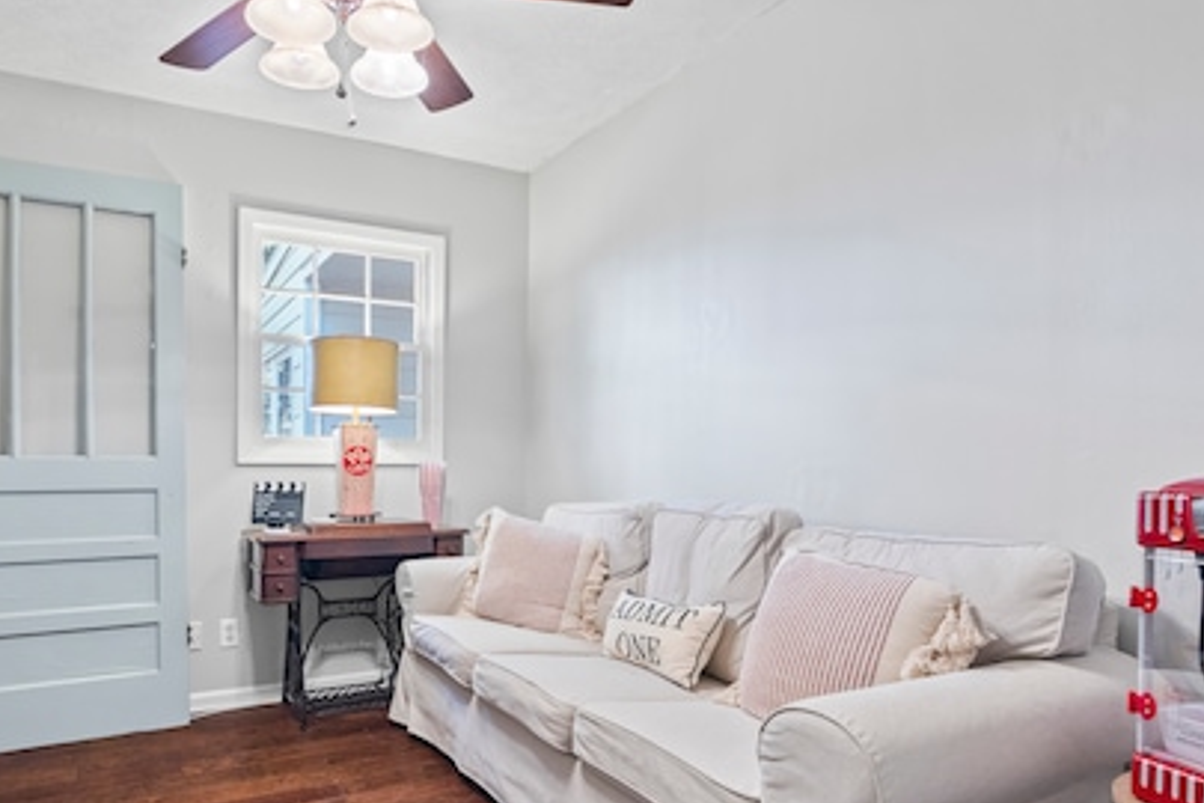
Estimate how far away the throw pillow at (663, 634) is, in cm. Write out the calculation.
Opposite edges: (610, 607), (713, 651)
Real size ≈ 31.4 cm
Size in pixels = √((713 − 610)² + (651 − 607)²) = 112 px
Focal length ≈ 770 px
Depth = focal length × real size ÷ size in pixels = 770 × 31.4 ÷ 112 = 215.9 cm
